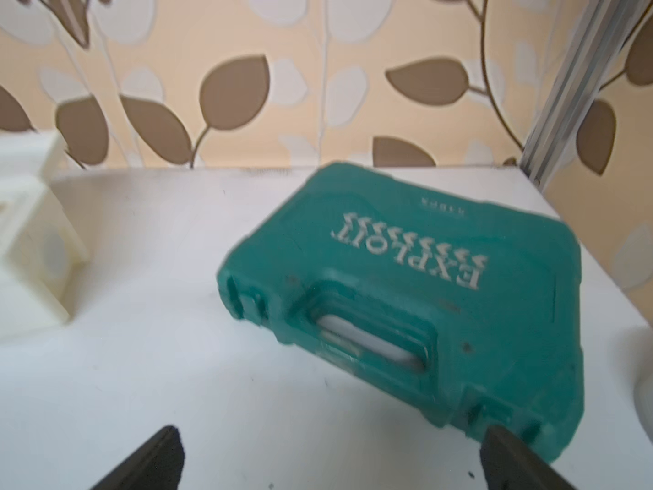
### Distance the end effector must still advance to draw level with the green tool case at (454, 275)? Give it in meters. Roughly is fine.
0.13 meters

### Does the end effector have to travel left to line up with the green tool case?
nope

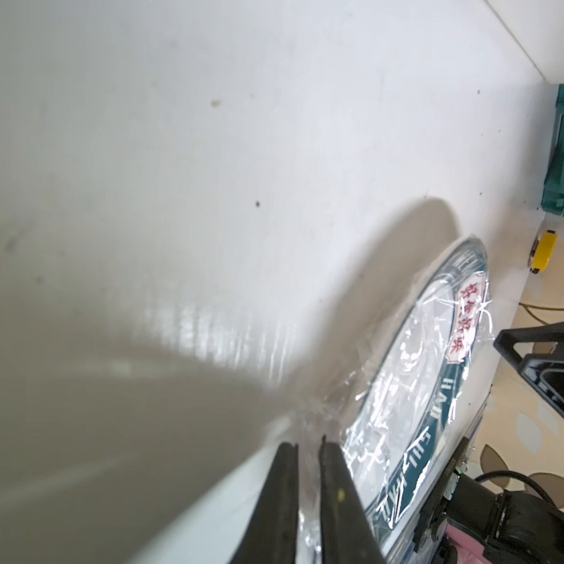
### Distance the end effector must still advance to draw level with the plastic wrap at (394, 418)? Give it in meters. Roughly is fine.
0.04 meters

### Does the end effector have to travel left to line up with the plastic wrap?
nope

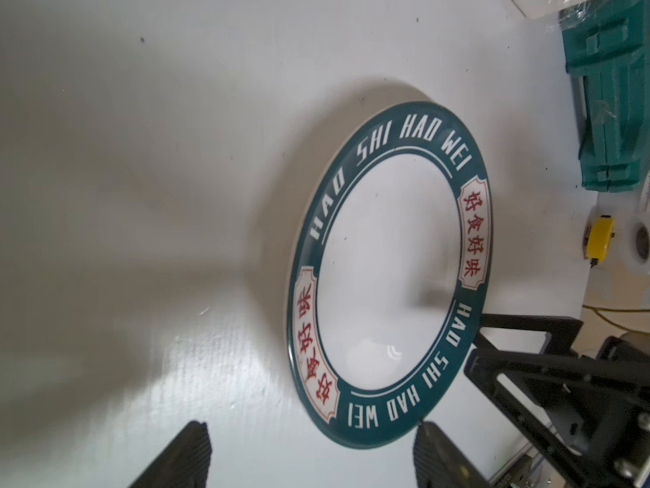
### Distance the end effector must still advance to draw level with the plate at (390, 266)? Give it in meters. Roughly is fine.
0.10 meters

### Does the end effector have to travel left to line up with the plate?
nope

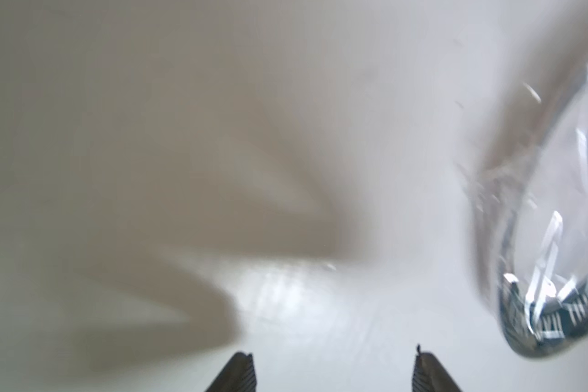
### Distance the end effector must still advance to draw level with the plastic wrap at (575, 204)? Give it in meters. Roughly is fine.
0.09 meters

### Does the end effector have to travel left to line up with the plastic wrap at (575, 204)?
nope

